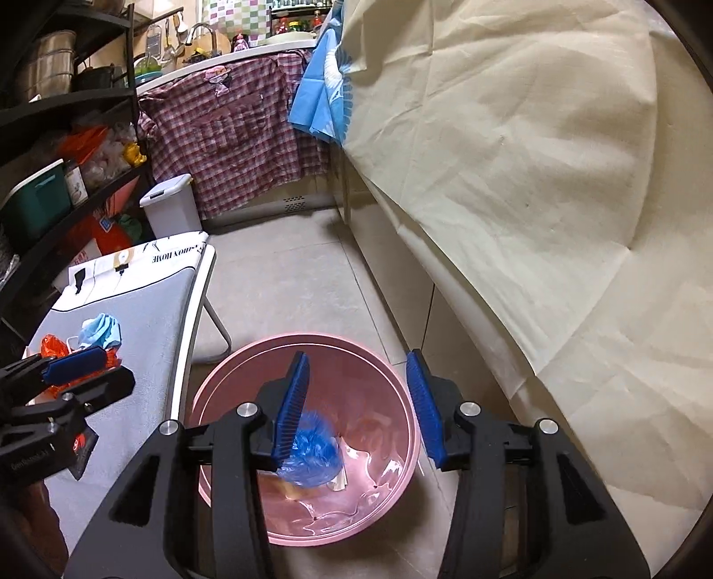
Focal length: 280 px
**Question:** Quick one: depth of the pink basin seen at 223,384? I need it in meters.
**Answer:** It's about 0.296 metres away.

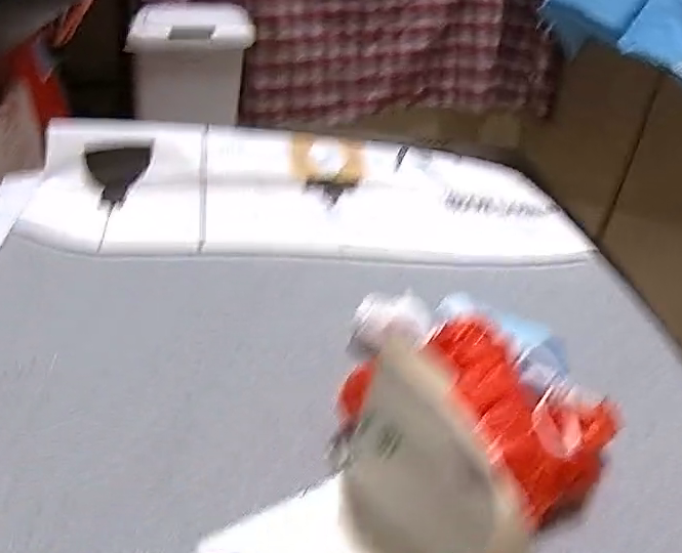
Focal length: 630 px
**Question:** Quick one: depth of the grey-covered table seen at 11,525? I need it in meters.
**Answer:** It's about 0.212 metres away.

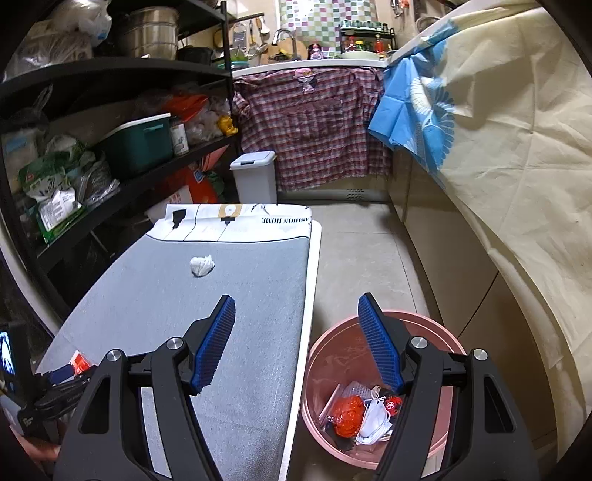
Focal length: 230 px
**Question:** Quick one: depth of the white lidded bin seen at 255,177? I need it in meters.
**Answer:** It's about 1.039 metres away.

